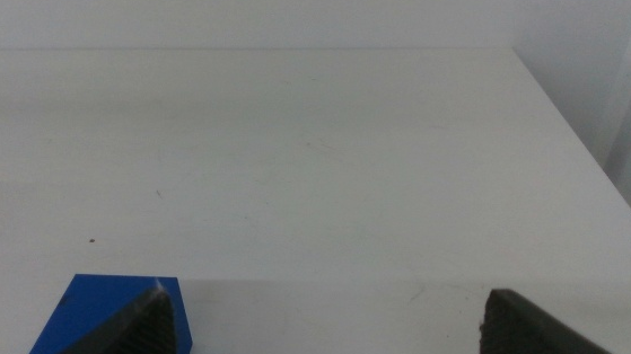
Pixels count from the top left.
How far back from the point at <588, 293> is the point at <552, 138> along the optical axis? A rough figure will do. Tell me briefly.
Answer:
by 0.15 m
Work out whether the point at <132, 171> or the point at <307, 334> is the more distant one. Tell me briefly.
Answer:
The point at <132, 171> is the more distant one.
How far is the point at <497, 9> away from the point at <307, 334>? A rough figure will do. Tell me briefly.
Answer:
Best guess: 0.48 m.
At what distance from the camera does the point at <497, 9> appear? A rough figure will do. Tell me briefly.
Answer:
0.60 m or so.
